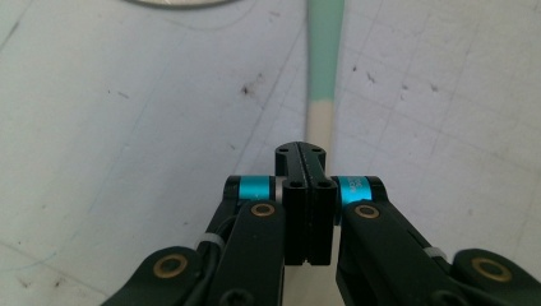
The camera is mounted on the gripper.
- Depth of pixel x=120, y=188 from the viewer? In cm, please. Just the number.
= 12.2
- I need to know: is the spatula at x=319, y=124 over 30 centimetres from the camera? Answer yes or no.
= No
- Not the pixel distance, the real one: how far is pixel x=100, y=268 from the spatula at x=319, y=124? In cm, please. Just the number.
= 11.4
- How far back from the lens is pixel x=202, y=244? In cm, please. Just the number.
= 6.2
